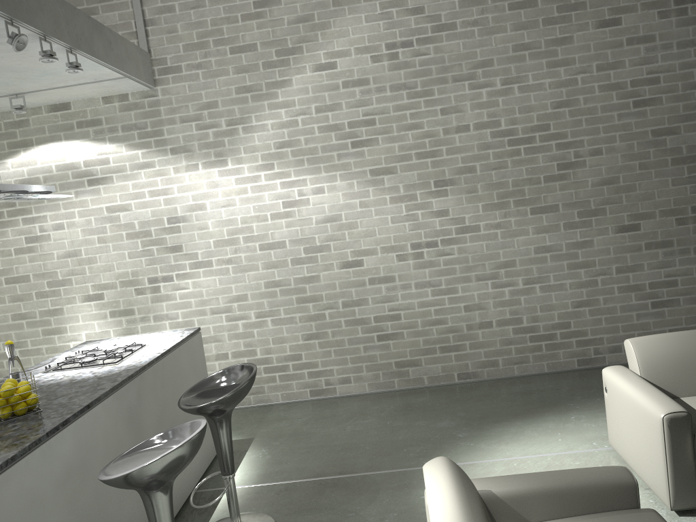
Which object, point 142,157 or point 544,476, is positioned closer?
point 544,476

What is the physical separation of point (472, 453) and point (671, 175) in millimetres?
3048

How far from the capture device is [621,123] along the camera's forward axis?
517 centimetres

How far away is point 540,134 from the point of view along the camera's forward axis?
5.22 meters

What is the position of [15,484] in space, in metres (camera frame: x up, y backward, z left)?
(-0.83, -2.24, 1.24)

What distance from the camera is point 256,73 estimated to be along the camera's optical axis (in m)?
5.31

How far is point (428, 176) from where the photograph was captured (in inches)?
209

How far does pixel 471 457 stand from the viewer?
393 centimetres

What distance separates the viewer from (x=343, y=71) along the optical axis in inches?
207

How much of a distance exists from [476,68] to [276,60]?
68.5 inches

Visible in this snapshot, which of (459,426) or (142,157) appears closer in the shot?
(459,426)

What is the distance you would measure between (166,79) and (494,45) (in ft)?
9.48

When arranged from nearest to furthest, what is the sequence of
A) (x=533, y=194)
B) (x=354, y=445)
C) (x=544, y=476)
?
(x=544, y=476) < (x=354, y=445) < (x=533, y=194)

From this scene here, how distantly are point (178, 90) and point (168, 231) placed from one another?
1.26 m

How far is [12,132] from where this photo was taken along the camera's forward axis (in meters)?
5.49

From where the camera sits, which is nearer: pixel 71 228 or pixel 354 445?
pixel 354 445

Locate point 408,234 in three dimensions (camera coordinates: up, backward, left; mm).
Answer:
(239, -5370, -536)

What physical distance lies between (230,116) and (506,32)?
2493 millimetres

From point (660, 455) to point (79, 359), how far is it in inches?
133

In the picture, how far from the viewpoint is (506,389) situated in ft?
16.8

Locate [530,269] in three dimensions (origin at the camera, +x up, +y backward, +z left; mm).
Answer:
(-75, -5338, -1616)

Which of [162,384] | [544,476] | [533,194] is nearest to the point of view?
[544,476]

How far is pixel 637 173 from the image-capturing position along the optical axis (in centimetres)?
520
